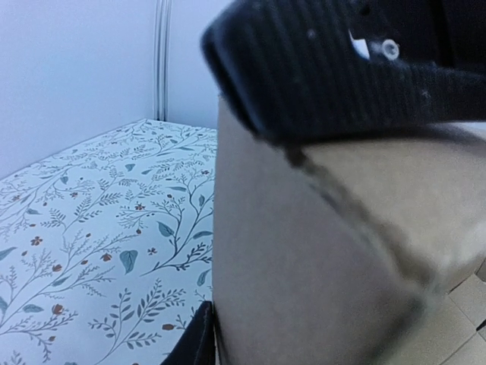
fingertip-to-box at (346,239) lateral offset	17 millimeters right
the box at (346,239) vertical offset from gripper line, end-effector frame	62 millimeters up
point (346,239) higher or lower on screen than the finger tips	higher
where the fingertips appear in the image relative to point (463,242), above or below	below
